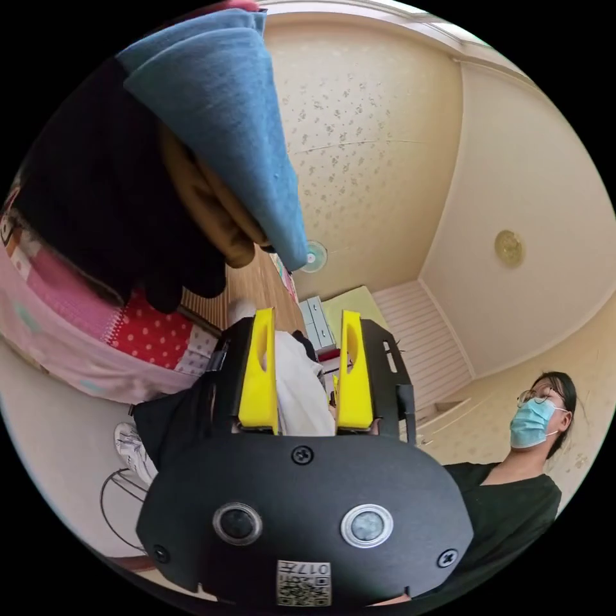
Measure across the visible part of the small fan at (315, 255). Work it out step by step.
Real size ≈ 53.8 cm
Edges: (311, 273), (319, 243)
Size in pixels = √((319 − 311)² + (273 − 243)²) = 31 px
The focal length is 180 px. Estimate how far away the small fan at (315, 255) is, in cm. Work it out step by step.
Depth = focal length × real size ÷ size in pixels = 180 × 53.8 ÷ 31 = 312.4 cm
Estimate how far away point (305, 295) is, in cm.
468.0
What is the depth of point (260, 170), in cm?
13.2
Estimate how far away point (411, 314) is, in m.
4.832
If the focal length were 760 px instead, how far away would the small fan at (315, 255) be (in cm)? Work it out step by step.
Depth = focal length × real size ÷ size in pixels = 760 × 53.8 ÷ 31 = 1319.0 cm
